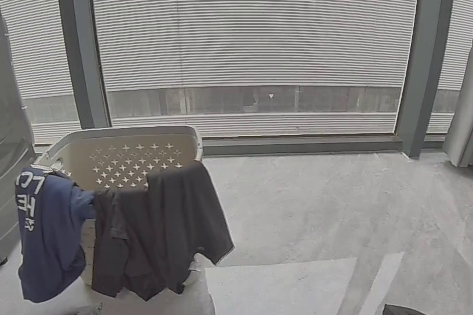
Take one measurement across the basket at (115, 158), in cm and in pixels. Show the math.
Real size: about 41.4 cm
Opposite edges: (36, 161), (201, 155)
Apparent size = sqrt((201 - 36)^2 + (161 - 155)^2) = 165 px
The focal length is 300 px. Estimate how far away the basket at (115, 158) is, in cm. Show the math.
Distance from the camera = focal length * real size / apparent size = 300 * 41.4 / 165 = 75.3 cm
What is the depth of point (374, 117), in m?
1.434
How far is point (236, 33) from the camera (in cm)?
121.9
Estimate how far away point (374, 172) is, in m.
1.242
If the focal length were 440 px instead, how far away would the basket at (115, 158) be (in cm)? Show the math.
Distance from the camera = focal length * real size / apparent size = 440 * 41.4 / 165 = 110.4 cm
